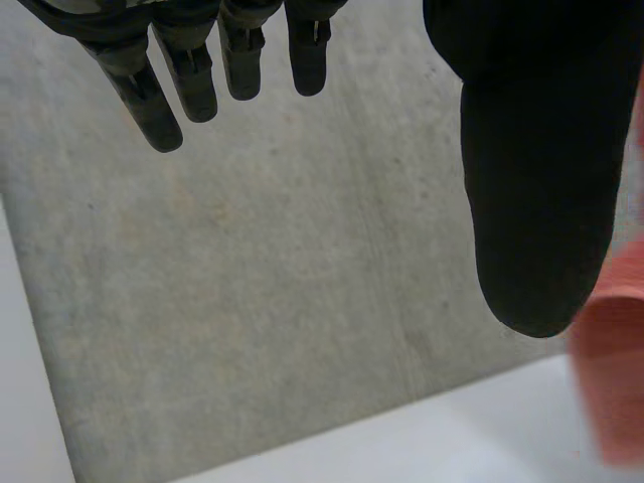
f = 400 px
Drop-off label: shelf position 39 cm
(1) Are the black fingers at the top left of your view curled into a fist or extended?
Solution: They are extended.
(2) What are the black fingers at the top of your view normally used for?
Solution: Gripping and holding objects
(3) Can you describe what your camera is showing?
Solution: My black fingers are over a mottled grey surface with white borders at the left and bottom, and a blurry reddish-pink object is at the right edge.
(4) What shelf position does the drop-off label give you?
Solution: The label gives a shelf position of 39 cm.
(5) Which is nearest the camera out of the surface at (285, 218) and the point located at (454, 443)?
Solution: point located at (454, 443)
